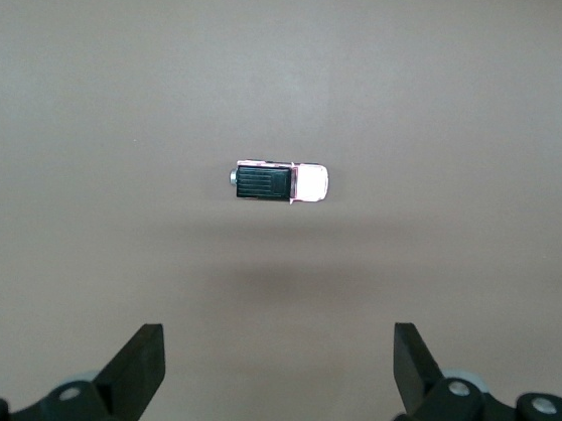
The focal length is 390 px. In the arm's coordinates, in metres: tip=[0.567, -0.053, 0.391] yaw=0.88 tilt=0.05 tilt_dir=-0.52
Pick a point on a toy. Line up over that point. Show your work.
Toy: pixel (279, 183)
Going straight down, the gripper lands at: (294, 194)
Error right in the image ≈ -0.020 m
Error up in the image ≈ 0.016 m
Image right, in the arm's axes = (cos(yaw), sin(yaw)) = (cos(0.88), sin(0.88)) = (0.637, 0.771)
Image up, in the arm's axes = (-sin(yaw), cos(yaw)) = (-0.771, 0.637)
Move = error right × image right + error up × image up = -0.020 × (0.637, 0.771) + 0.016 × (-0.771, 0.637) = (-0.025, -0.005) m
Goal = tip + move = (0.567, -0.053) + (-0.025, -0.005) = (0.542, -0.058) m
Length of the move = √((-0.025)² + (-0.005)²) = 0.025 m
Lined up to begin with (within 0.02 m)? 0.025 ≥ 0.02, so no
